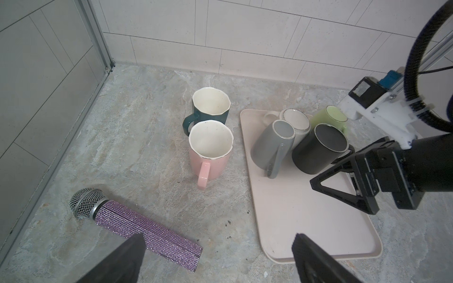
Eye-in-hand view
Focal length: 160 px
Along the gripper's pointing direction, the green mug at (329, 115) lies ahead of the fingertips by 0.32 m.
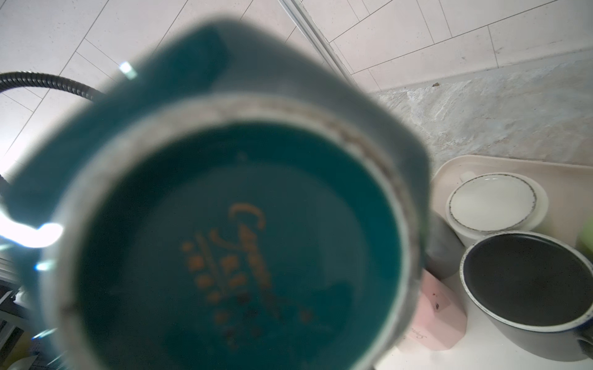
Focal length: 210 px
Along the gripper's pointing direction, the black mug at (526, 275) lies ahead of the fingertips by 0.06 m.
